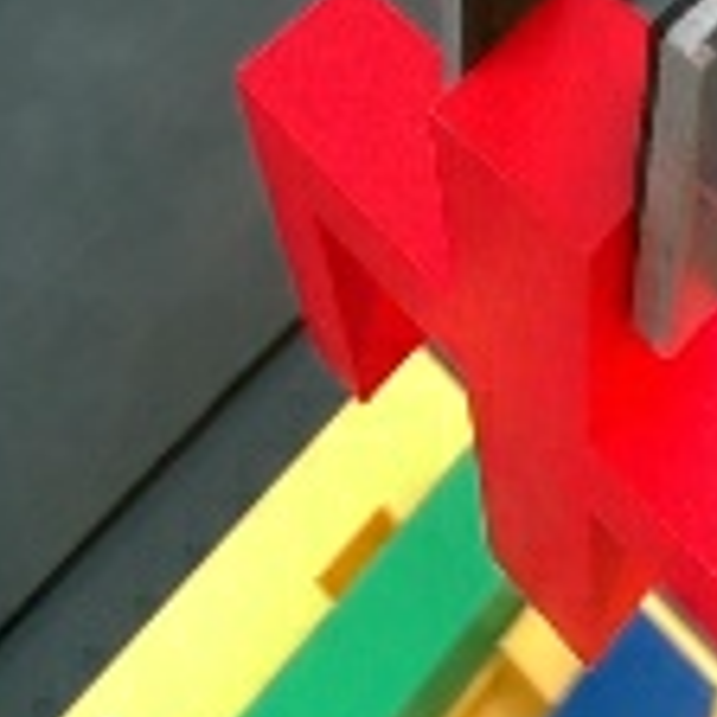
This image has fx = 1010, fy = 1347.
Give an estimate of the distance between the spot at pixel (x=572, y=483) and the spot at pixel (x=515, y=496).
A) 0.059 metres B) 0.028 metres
B)
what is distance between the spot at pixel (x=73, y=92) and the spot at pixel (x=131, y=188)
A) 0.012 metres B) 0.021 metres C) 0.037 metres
C)
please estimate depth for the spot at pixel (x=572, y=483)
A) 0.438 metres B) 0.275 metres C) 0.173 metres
C)
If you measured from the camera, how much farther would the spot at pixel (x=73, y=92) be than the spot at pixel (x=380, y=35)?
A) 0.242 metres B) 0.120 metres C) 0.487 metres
A)
